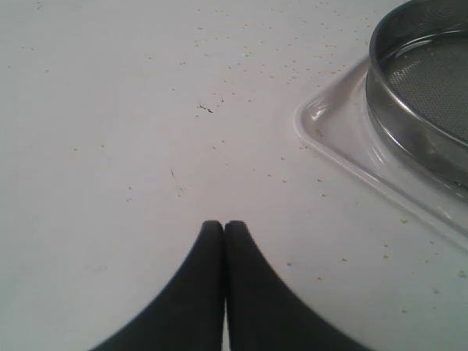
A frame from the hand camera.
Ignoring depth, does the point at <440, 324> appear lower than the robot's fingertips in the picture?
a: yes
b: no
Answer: a
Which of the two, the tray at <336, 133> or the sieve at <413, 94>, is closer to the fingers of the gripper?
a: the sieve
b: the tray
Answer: b
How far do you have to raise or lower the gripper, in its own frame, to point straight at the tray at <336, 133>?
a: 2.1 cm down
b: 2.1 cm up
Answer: a
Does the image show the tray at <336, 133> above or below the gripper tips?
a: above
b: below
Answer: a
